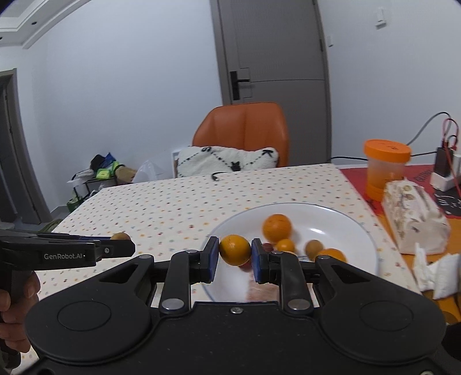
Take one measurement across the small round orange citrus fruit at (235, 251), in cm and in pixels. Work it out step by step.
True span ≈ 2.0 cm
Edge pixels: (235, 234), (235, 265)
Span in the image = 265 − 234 = 31 px
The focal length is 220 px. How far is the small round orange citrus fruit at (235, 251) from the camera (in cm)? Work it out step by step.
Distance from the camera = focal length × true span ÷ span in the image = 220 × 2.0 ÷ 31 = 14.2 cm
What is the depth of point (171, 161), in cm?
184.2
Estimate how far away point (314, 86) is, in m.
1.531
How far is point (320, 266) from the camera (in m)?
0.081
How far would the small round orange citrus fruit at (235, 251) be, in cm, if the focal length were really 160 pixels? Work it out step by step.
Distance from the camera = focal length × true span ÷ span in the image = 160 × 2.0 ÷ 31 = 10.3 cm
